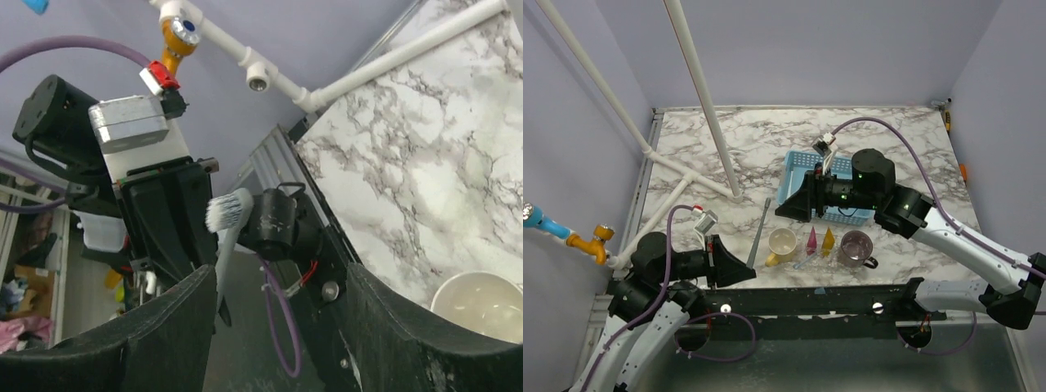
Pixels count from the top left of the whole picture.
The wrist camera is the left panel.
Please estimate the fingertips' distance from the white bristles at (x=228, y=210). 3.3 centimetres
